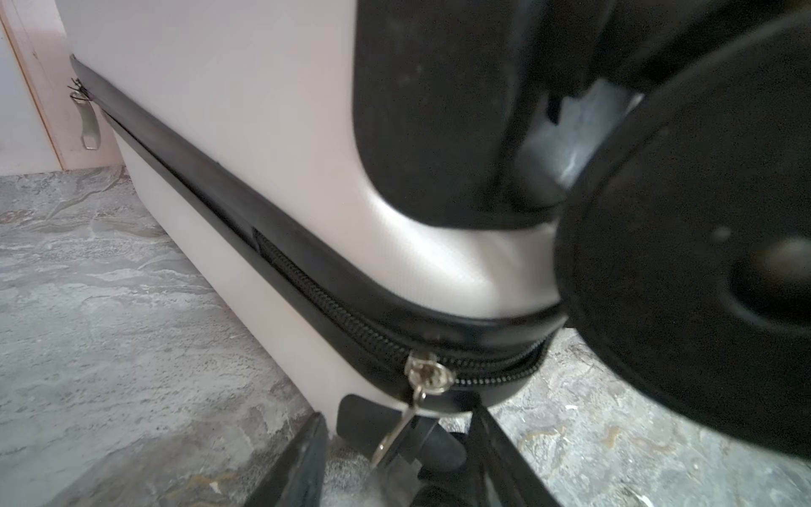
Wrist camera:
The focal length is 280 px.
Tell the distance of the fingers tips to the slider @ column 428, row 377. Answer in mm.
The fingertips are 21mm from the slider @ column 428, row 377.
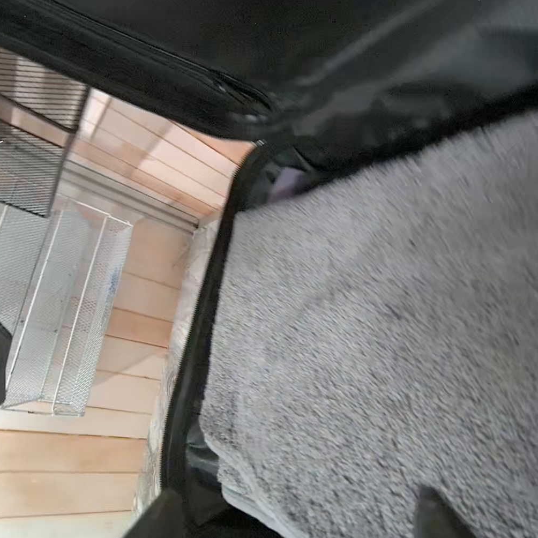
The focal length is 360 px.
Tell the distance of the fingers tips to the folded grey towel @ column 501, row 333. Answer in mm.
The fingertips are 105mm from the folded grey towel @ column 501, row 333.
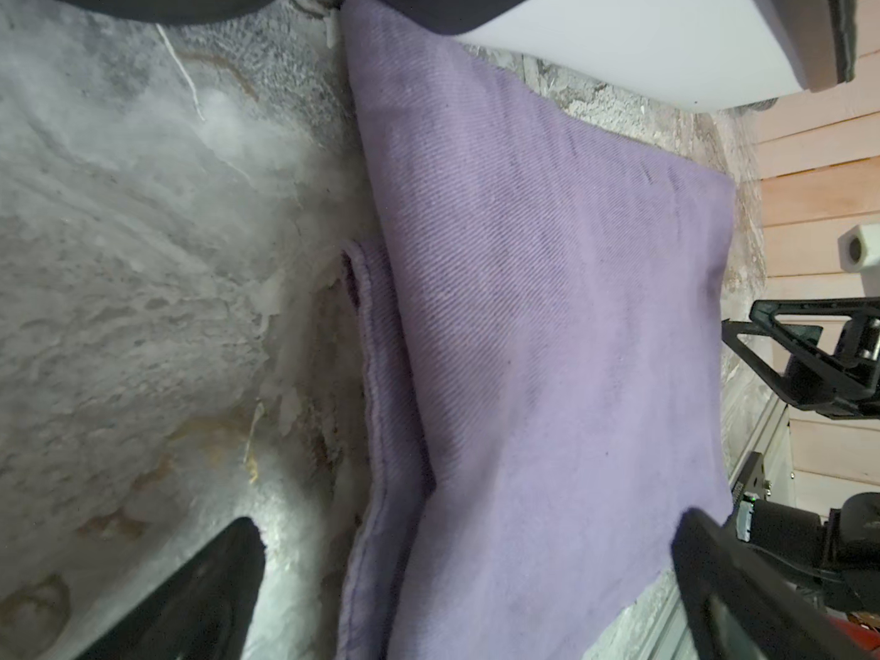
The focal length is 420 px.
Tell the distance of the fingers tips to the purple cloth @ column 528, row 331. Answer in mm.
The fingertips are 68mm from the purple cloth @ column 528, row 331.
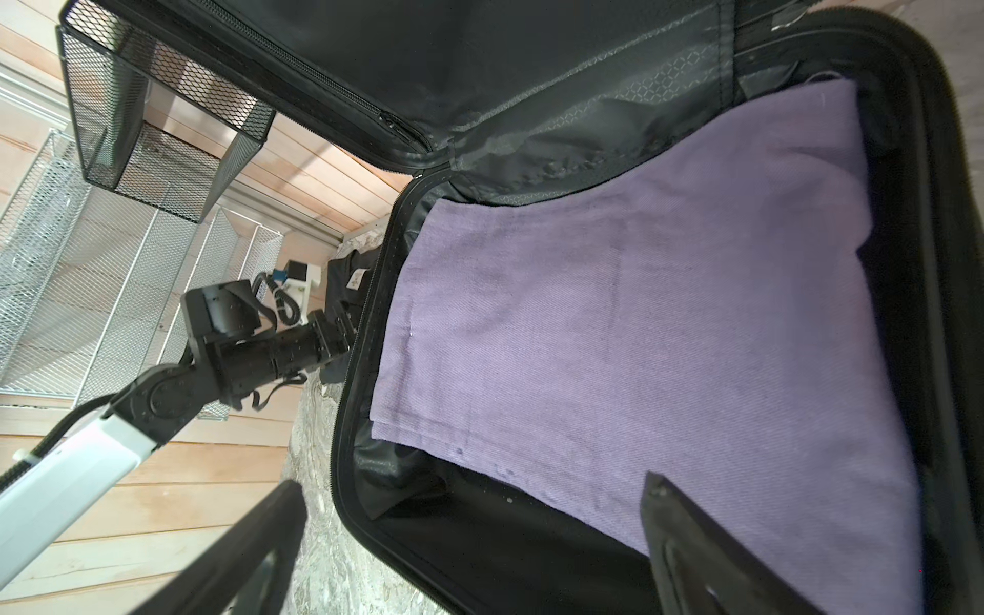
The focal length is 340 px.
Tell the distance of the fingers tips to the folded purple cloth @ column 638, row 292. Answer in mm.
The fingertips are 186mm from the folded purple cloth @ column 638, row 292.
